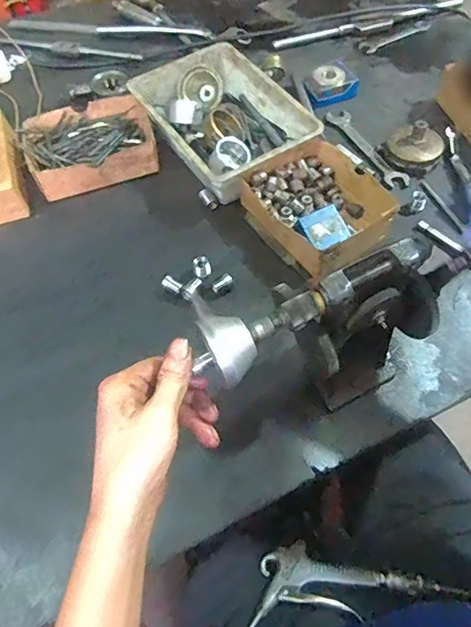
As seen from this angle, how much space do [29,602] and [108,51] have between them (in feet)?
2.65

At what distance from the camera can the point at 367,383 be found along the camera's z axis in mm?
501

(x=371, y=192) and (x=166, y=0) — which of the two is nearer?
(x=371, y=192)

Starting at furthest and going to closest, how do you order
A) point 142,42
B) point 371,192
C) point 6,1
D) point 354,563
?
point 6,1, point 142,42, point 371,192, point 354,563

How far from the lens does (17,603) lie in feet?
1.37

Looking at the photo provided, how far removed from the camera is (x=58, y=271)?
595 millimetres

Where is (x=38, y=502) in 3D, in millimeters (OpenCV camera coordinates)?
(-180, 172, 444)

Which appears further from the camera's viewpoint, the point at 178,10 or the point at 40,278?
the point at 178,10

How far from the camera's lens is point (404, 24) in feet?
2.75

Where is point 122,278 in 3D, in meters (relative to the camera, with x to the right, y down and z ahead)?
(-0.144, -0.045, 0.603)

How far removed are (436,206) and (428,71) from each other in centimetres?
30.0

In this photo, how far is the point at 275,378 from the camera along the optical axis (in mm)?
491

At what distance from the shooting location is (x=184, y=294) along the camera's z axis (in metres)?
0.55

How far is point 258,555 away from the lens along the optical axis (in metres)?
0.56

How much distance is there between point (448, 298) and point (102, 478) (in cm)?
43.2

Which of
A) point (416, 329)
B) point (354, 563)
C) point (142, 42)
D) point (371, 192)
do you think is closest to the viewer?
point (416, 329)

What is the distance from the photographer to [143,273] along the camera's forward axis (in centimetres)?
61.1

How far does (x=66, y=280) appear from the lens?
1.934 ft

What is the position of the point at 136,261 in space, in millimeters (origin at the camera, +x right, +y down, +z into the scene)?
(-130, -69, 619)

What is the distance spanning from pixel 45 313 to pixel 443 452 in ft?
1.66

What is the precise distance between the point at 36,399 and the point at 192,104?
1.423 ft

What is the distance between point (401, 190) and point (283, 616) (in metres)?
0.52

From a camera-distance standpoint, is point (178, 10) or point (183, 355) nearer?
point (183, 355)
